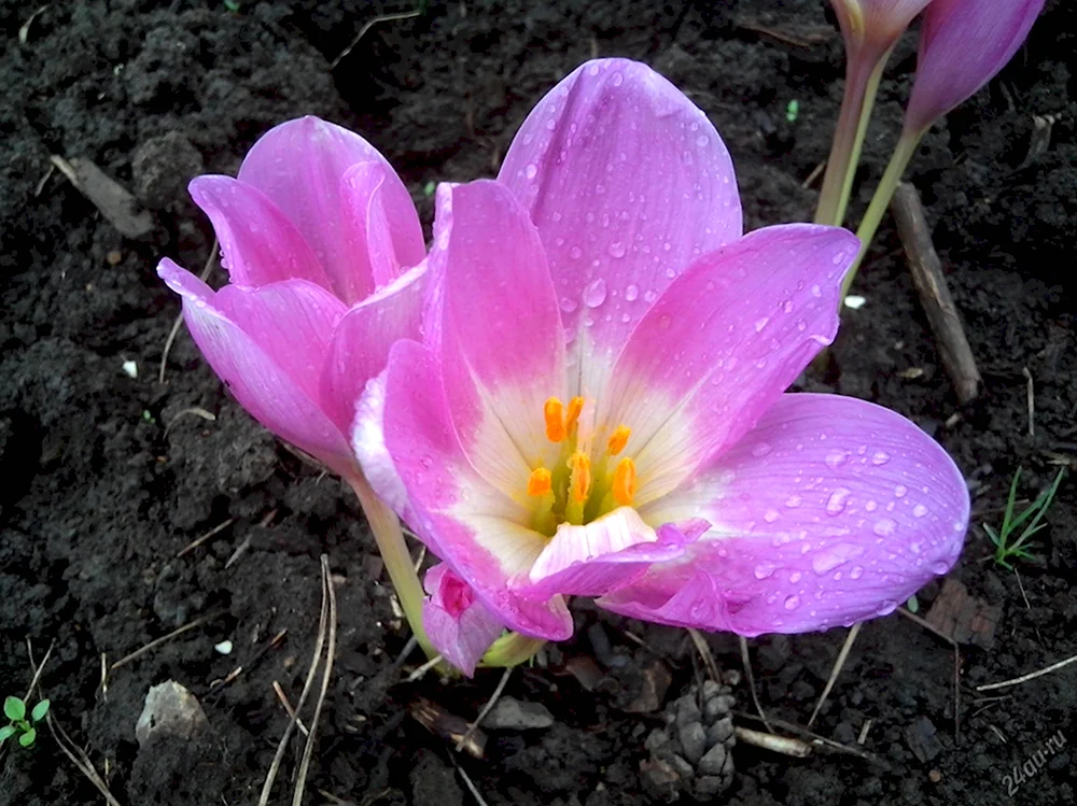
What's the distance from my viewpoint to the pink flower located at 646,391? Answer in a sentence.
The distance between the lens and the pink flower located at 646,391 is 26.6 cm.
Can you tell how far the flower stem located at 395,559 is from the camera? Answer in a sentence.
The camera depth at the flower stem located at 395,559 is 27.9 cm.
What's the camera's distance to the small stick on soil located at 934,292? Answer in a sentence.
In this image, the depth of the small stick on soil located at 934,292 is roughly 36.0 cm.
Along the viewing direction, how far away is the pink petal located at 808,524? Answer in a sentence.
The camera sees the pink petal located at 808,524 at a depth of 24.3 cm.
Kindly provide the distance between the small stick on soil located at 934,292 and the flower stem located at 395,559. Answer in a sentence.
The straight-line distance between the small stick on soil located at 934,292 and the flower stem located at 395,559 is 15.4 cm.
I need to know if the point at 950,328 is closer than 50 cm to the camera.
Yes
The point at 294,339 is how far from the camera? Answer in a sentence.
The camera is separated from the point at 294,339 by 22.8 cm.
